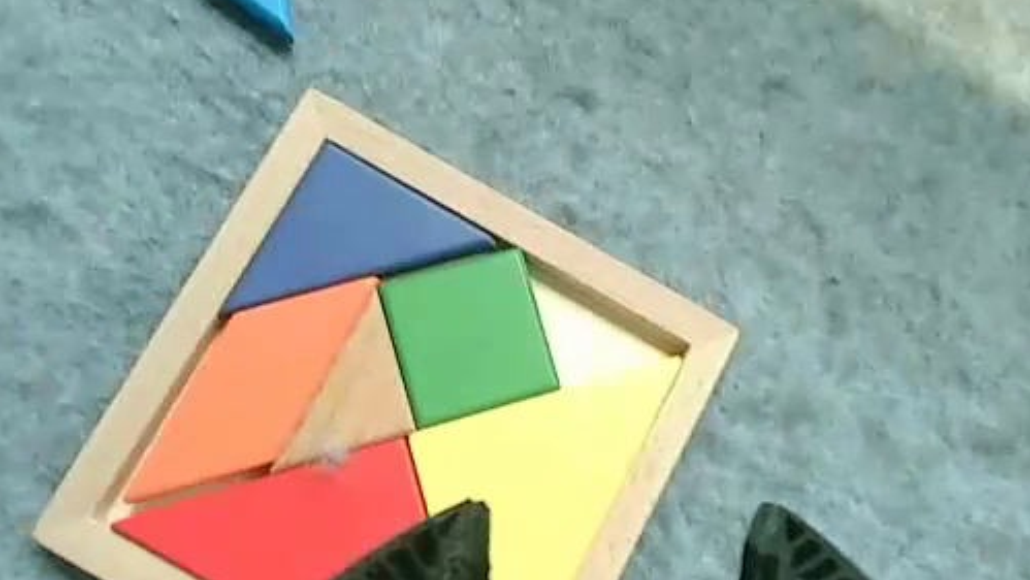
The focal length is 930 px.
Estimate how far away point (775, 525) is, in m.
0.116
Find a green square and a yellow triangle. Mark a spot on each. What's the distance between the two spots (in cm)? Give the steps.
Green square: at (465, 320), depth ≈ 22.3 cm
Yellow triangle: at (548, 457), depth ≈ 22.1 cm
Offset in the image plane ≈ 3.8 cm
Depth offset = 22.3 − 22.1 = 0.2 cm
Total distance = √(offset in the image plane² + depth offset²) = √(3.8² + 0.2²) = 3.8 cm
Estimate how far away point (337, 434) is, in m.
0.216
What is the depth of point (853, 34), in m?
0.258
